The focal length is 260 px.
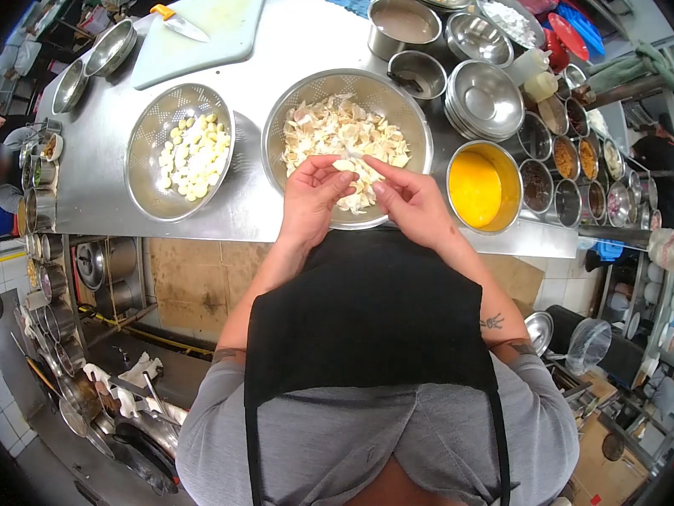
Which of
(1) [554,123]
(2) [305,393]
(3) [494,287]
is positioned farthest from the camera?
(1) [554,123]

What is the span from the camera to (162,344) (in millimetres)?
1195

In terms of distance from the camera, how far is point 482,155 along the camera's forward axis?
447 mm

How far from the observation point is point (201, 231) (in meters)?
0.527

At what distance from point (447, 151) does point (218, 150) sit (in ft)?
1.607

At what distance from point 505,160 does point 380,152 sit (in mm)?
251

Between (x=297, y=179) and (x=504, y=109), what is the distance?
451 mm

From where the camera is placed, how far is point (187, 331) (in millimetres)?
1366

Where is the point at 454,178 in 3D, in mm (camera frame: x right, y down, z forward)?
(237, -150, 471)

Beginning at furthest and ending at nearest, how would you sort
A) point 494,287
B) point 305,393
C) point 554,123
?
point 554,123
point 494,287
point 305,393

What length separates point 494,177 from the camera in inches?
17.96

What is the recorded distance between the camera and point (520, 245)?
1.787ft

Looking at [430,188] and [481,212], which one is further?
[481,212]

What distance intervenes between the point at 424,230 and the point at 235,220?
394 millimetres

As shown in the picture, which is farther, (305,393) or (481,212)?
(481,212)

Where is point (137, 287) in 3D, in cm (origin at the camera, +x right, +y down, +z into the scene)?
(-117.1, 20.4, 117.9)

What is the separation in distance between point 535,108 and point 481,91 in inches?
5.75

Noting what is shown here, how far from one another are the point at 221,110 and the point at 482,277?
584 millimetres

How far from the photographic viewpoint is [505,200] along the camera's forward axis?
1.466ft

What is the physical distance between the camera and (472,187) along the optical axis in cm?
46.7

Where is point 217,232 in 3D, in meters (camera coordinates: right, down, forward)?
(-0.262, -0.044, 0.527)

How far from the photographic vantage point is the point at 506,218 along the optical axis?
1.399 ft

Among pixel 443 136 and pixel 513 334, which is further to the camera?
pixel 443 136
